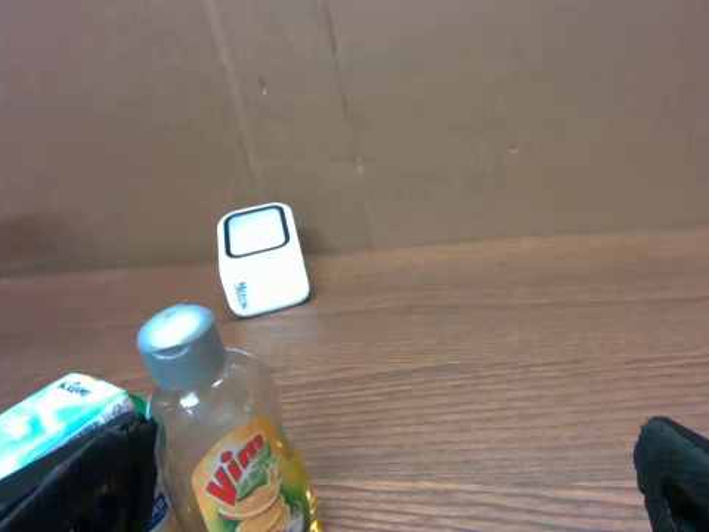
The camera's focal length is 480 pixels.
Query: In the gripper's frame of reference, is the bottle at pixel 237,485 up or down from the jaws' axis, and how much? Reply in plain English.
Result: Shift 4.3 inches down.
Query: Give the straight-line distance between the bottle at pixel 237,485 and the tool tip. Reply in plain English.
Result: Roughly 6.2 inches.
